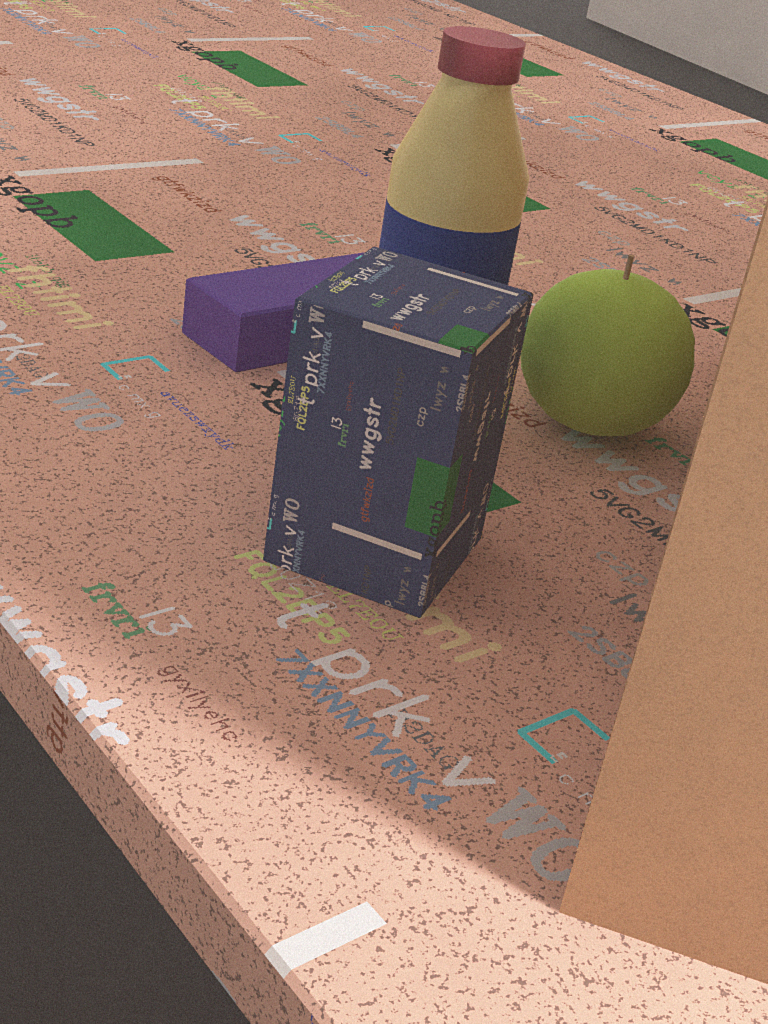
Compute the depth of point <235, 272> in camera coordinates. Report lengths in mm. 623 millimetres
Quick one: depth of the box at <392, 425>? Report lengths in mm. 433 millimetres
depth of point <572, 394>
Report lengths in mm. 567 millimetres
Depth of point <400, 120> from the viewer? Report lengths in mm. 985 millimetres
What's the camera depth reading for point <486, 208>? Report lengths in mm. 510 millimetres
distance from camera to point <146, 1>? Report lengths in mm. 1191 millimetres
